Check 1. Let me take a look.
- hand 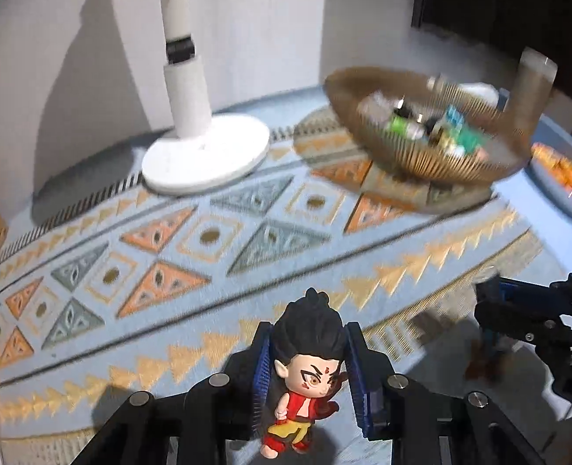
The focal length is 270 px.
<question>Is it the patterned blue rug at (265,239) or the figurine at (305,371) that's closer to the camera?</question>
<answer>The figurine</answer>
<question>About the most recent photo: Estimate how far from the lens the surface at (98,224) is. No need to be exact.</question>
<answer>Around 0.25 m</answer>
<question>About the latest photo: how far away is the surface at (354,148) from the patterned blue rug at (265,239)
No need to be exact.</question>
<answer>Around 0.17 m</answer>
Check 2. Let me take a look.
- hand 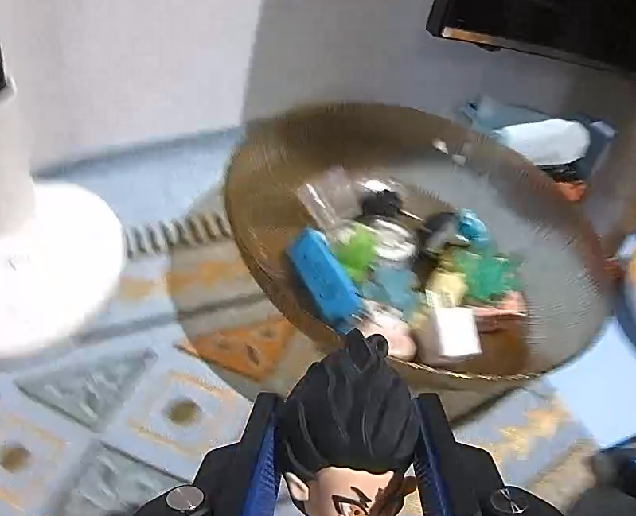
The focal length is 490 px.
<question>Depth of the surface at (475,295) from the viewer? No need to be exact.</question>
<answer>Around 0.31 m</answer>
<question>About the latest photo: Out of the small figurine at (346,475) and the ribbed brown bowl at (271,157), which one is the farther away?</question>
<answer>The ribbed brown bowl</answer>
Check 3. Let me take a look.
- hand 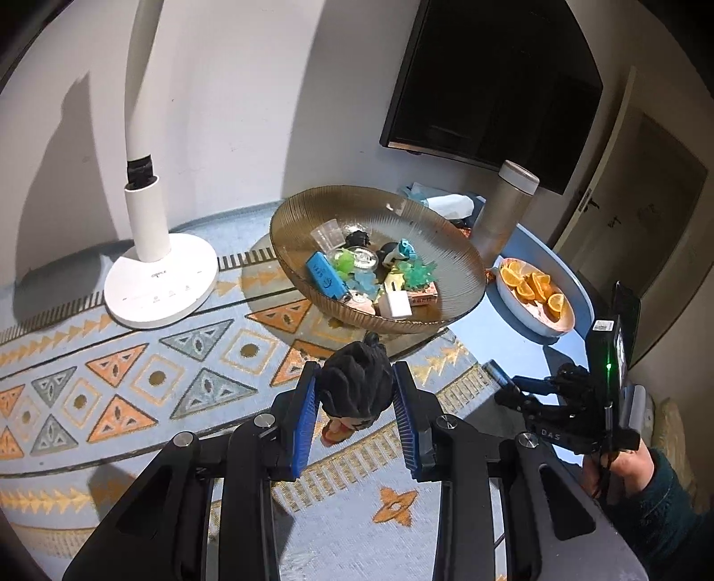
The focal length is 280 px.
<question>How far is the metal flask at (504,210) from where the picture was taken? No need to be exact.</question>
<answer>Around 0.38 m</answer>
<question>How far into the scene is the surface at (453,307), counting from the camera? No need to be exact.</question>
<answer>Around 0.31 m</answer>
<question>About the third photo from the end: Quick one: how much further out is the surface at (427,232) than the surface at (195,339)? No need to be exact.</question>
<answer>Around 0.05 m</answer>
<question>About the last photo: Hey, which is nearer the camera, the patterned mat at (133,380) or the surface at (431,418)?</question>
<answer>The surface at (431,418)</answer>
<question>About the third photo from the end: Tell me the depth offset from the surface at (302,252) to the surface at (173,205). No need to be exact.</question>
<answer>Around 0.04 m</answer>
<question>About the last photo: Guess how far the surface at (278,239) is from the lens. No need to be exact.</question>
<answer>Around 0.29 m</answer>
